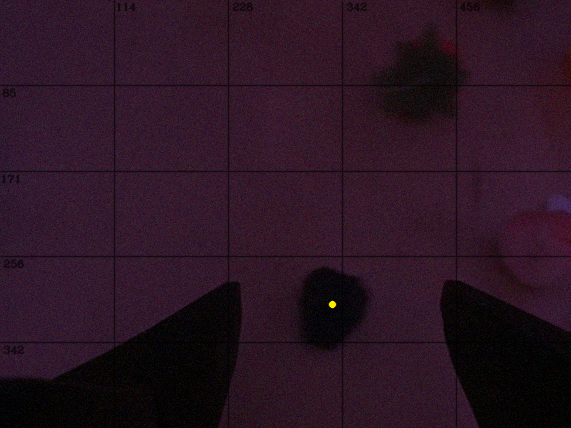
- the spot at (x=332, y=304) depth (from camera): 13 centimeters
